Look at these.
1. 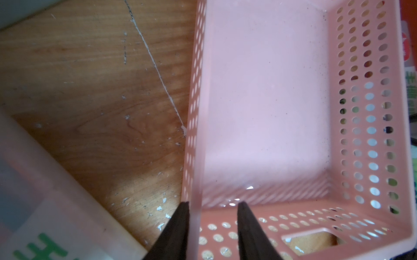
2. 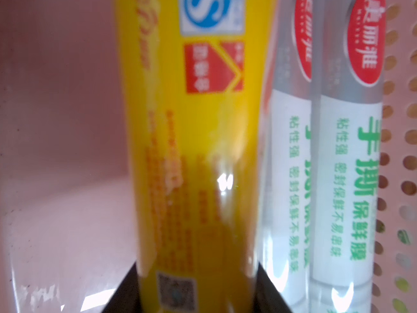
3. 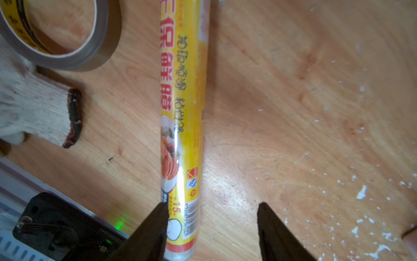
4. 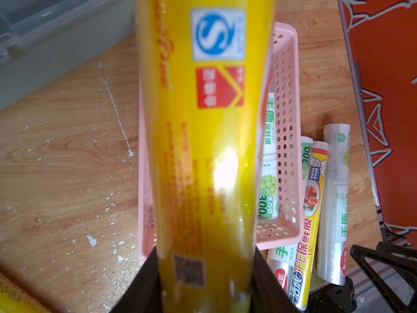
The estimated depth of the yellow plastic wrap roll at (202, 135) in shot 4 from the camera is 0.050 m.
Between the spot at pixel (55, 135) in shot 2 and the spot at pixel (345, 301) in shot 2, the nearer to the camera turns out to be the spot at pixel (55, 135) in shot 2.
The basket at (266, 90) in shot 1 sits 0.191 m from the camera.
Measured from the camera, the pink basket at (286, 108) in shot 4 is 0.316 m away.
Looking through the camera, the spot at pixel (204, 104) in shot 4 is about 0.048 m away.
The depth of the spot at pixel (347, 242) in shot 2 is 0.136 m.
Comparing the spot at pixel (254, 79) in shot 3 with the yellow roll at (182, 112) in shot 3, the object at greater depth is the spot at pixel (254, 79) in shot 3.
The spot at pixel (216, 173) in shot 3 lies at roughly 0.174 m from the camera.
